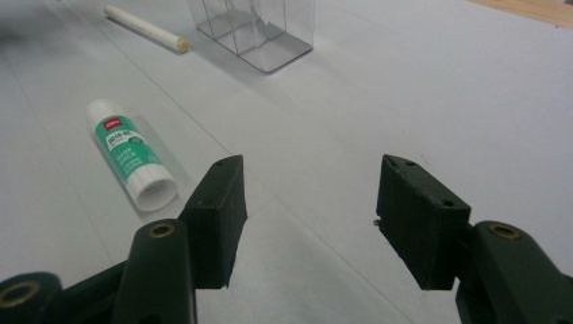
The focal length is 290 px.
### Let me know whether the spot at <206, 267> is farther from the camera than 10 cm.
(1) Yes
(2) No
2

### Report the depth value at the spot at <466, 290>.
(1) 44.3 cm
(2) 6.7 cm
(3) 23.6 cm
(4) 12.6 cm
2

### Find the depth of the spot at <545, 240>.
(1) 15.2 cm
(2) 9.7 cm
1

